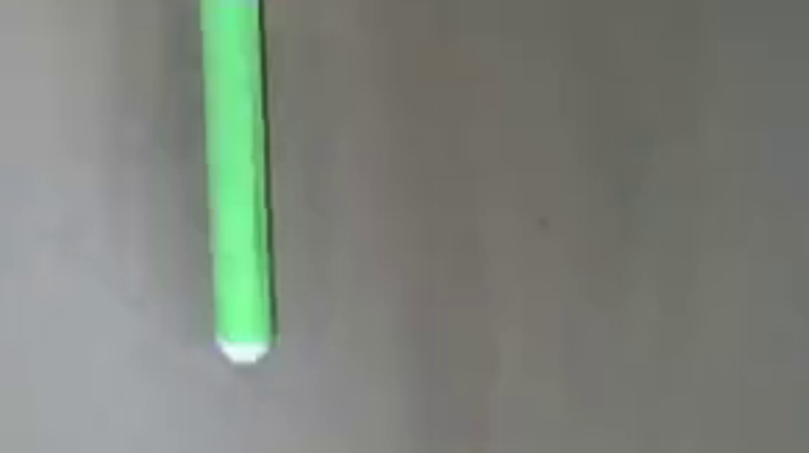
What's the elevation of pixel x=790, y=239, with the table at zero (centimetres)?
0.0 cm
